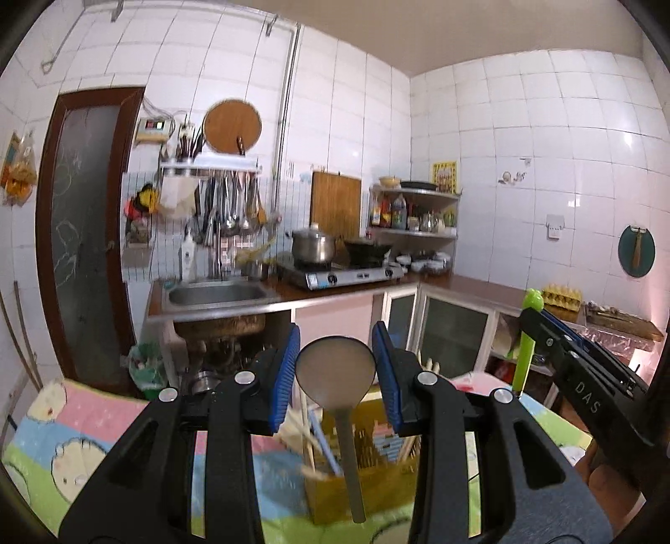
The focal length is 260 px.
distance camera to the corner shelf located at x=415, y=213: 2.0 m
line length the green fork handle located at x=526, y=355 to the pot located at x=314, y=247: 1.2 m
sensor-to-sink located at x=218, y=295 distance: 1.1 m
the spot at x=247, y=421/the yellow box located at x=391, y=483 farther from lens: The yellow box located at x=391, y=483
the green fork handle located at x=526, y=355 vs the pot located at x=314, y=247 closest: The green fork handle
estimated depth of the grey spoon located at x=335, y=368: 0.1 m
